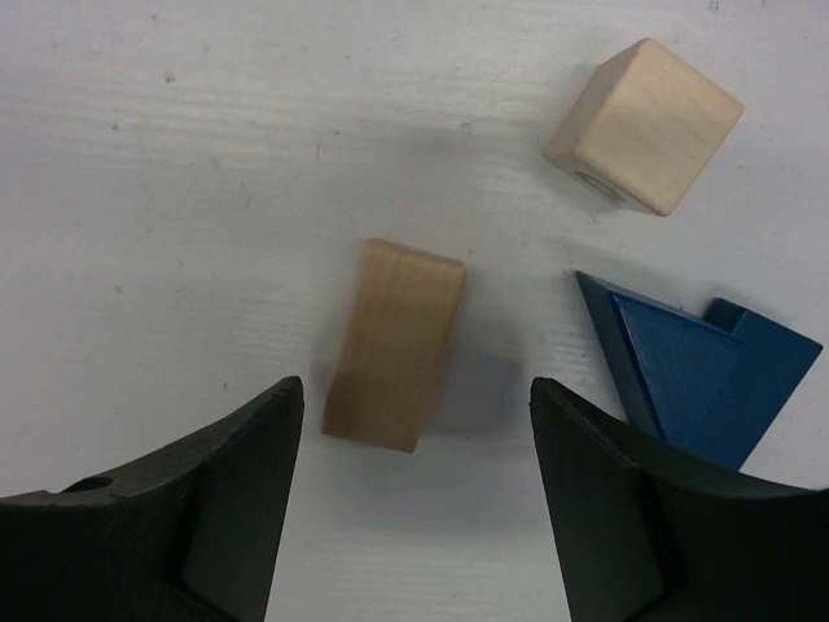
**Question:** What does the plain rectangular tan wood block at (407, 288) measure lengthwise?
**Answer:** approximately 5.7 centimetres

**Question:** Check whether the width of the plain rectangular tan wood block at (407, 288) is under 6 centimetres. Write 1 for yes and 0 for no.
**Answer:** 1

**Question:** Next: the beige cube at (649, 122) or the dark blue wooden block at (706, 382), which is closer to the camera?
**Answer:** the beige cube

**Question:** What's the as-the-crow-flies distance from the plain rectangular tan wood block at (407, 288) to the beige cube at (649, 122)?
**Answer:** approximately 7.0 centimetres

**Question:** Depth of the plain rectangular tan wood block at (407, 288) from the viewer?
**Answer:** approximately 13.8 centimetres

